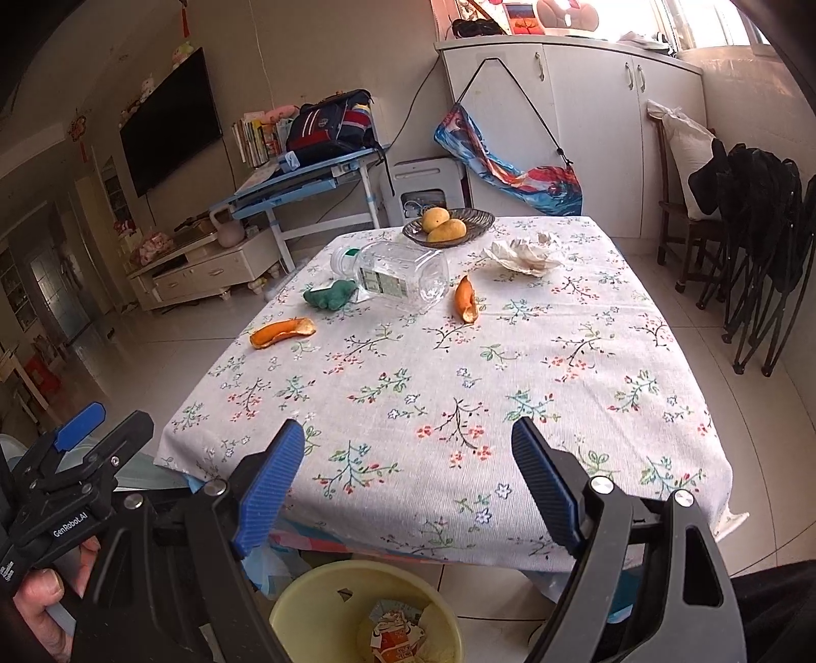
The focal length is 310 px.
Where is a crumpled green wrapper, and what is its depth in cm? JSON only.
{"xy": [329, 296], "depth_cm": 35.9}
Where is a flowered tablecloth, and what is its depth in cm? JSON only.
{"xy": [459, 383], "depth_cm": 23.8}
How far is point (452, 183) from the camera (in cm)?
117.9
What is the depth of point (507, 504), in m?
0.150
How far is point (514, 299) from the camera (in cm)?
31.4
